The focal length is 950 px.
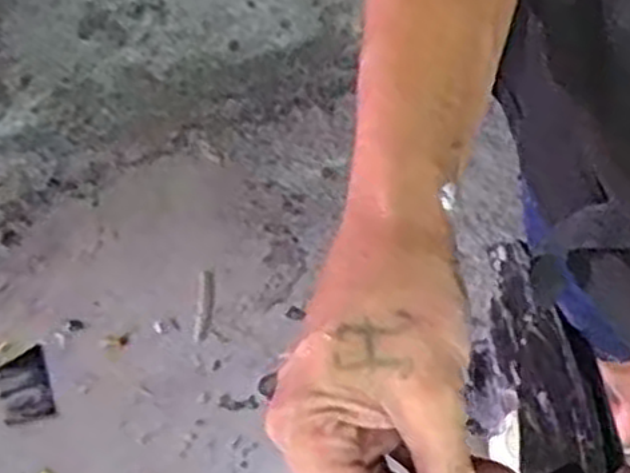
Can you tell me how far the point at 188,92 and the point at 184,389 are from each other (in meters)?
0.490

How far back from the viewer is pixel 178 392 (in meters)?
1.472

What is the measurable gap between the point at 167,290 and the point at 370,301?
122.7 centimetres

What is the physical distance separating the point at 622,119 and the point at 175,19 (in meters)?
1.386

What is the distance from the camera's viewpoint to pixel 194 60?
1671 millimetres

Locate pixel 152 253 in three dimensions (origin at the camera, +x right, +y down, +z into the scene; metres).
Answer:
(-0.238, 0.030, 1.559)

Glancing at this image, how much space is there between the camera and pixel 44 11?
5.677 feet

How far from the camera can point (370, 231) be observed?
341mm

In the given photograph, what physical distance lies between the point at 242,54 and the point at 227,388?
562 millimetres

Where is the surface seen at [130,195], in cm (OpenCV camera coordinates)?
(-27.7, -5.9, 161.1)

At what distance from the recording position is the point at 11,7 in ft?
5.633

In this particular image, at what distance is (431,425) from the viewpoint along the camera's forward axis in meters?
0.325

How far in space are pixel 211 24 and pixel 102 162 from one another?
0.287 metres

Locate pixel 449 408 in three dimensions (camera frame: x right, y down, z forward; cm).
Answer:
(4.6, 6.0, 32.6)

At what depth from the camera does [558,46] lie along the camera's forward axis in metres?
0.400

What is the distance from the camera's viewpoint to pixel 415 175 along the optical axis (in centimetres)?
34.5

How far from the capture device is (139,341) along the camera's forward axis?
1.514 m
